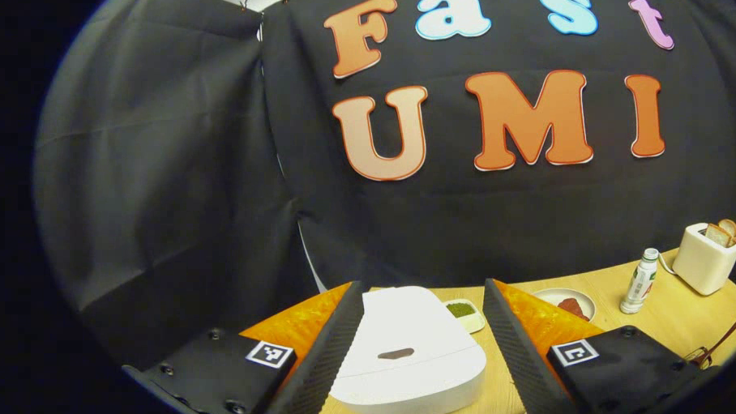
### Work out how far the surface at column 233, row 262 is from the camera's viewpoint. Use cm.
72.8

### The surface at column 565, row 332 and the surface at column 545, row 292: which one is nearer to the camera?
surface at column 565, row 332

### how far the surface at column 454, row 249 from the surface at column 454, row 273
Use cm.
10.7

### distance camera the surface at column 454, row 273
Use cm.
82.4

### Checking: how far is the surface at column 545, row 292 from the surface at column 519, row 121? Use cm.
53.4

